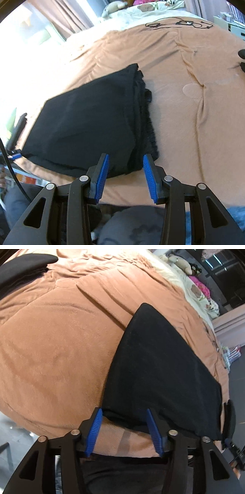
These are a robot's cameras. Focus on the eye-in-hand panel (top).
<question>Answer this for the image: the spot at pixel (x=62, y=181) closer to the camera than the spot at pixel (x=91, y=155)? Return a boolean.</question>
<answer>false</answer>
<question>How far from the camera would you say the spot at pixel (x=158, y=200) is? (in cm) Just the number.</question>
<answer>6.0</answer>
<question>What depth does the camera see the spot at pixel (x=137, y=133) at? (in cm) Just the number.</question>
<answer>20.9</answer>
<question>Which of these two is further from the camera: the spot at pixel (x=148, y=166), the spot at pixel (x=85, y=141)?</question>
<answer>spot at pixel (x=85, y=141)</answer>
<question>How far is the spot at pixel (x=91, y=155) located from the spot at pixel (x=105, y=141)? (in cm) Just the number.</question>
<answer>3.8</answer>
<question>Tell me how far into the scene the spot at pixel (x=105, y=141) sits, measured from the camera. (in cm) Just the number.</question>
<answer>22.1</answer>
